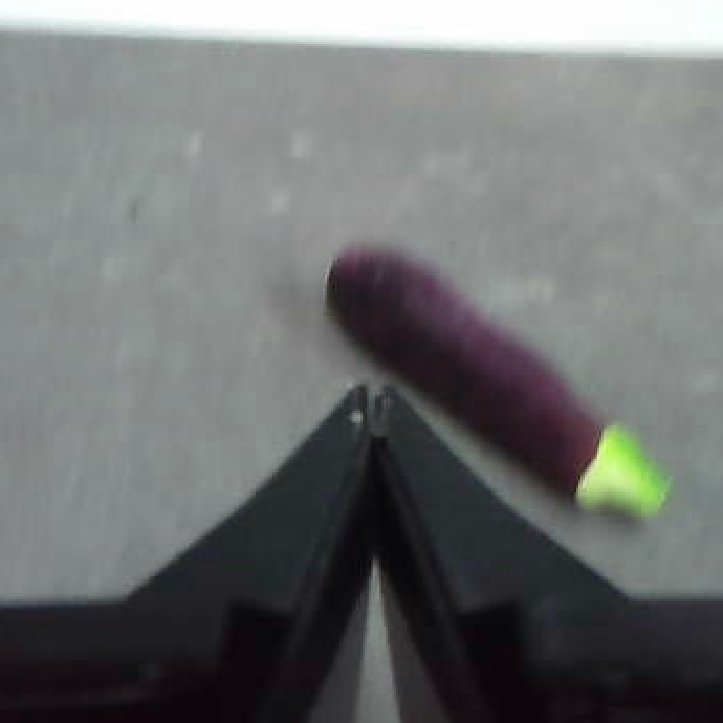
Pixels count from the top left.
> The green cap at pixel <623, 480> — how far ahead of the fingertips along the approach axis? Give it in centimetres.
15.7 centimetres
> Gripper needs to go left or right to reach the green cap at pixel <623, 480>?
right
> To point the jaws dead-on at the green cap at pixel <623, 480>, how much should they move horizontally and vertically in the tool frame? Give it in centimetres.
8.5 centimetres to the right, then 12.2 centimetres down
